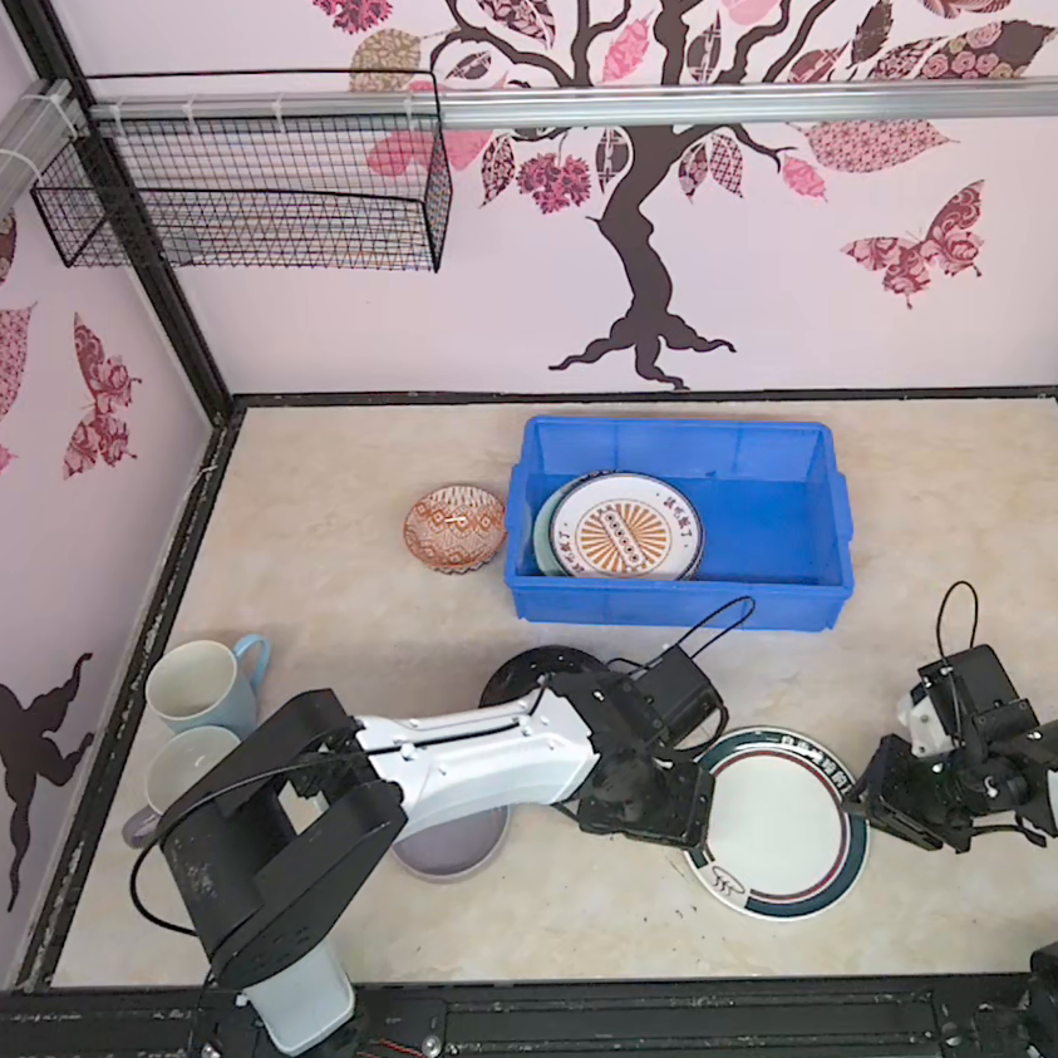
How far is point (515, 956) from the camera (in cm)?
80.5
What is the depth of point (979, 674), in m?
0.723
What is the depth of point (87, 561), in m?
0.991
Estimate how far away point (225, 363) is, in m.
1.242
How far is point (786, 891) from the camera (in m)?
0.827
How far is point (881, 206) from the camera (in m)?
1.068
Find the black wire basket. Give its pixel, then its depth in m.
(134, 192), 0.994 m
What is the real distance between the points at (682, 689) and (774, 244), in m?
0.629
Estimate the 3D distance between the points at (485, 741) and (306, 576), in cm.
57.9
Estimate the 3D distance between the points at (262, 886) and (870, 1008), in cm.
57.2
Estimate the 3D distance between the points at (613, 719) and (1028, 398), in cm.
88.3
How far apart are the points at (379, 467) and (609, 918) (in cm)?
61.2
